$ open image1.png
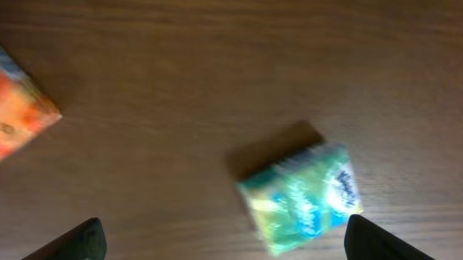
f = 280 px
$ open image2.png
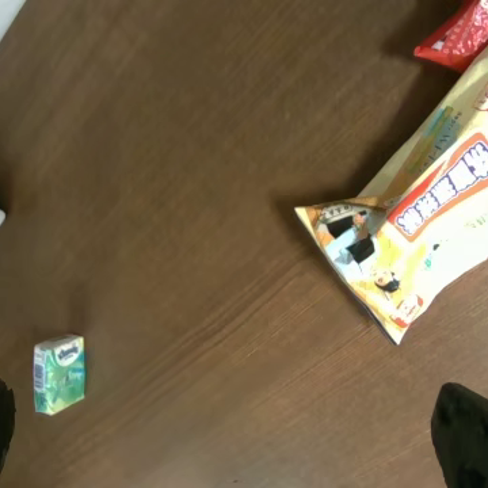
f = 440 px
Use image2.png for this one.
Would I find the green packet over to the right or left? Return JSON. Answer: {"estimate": "left"}
